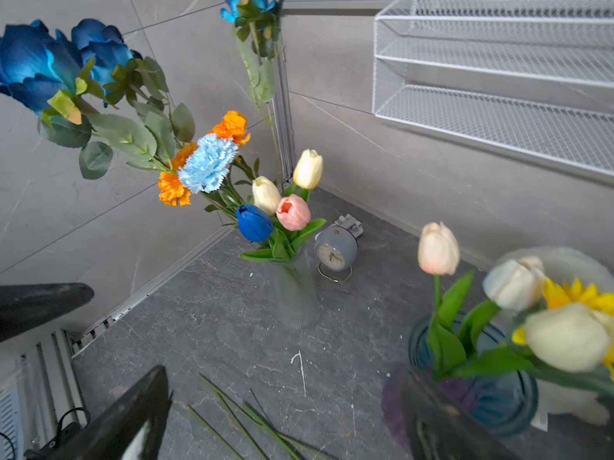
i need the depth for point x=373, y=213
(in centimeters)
Somewhere near 68.8 cm.
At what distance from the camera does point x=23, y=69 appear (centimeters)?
Maybe 16.9 cm.
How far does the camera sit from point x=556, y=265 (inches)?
Around 12.3 in.
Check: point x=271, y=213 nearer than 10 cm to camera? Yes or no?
no
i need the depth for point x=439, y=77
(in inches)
Roughly 17.6 in from the viewpoint.
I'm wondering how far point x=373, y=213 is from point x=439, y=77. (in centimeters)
It comes to 31.6 cm.
